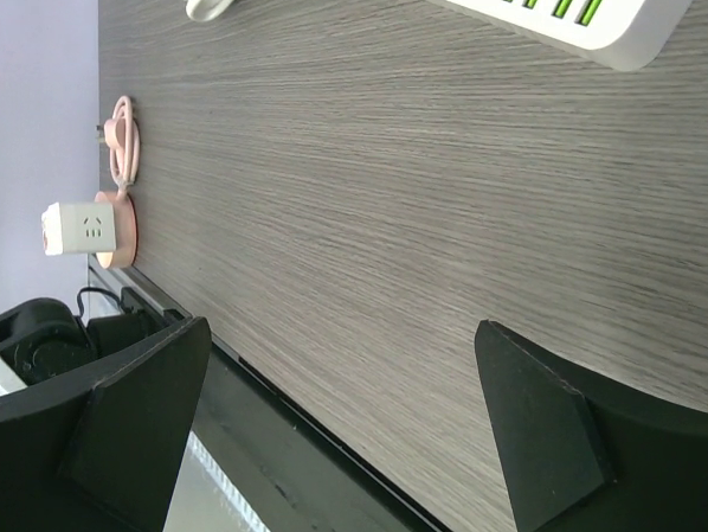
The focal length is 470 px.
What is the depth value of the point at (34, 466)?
6.7 cm.
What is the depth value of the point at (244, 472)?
40.4 cm.
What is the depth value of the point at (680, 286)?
15.9 cm.
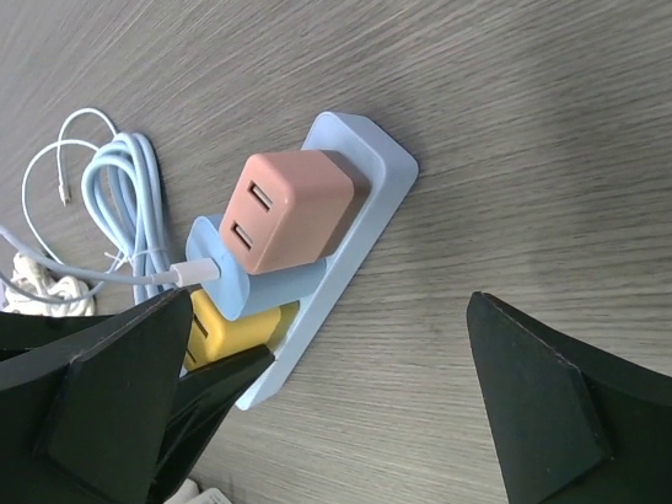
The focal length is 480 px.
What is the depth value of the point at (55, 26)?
42.8 cm.
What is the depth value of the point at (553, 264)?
17.2 cm.
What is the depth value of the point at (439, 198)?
19.8 cm.
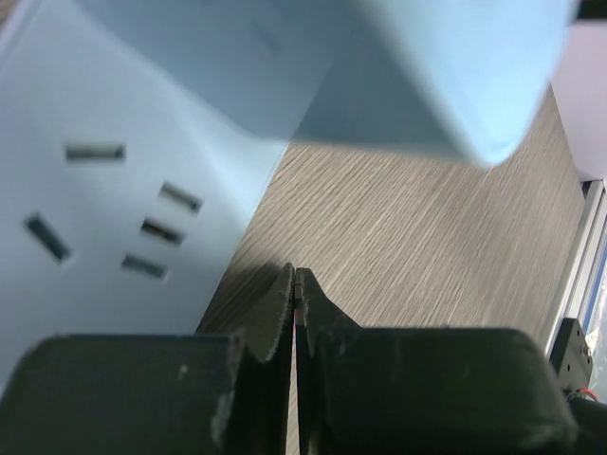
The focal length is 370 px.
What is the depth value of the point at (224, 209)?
13.7 cm.
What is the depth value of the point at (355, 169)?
18.3 cm.
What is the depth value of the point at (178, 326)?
12.6 cm.
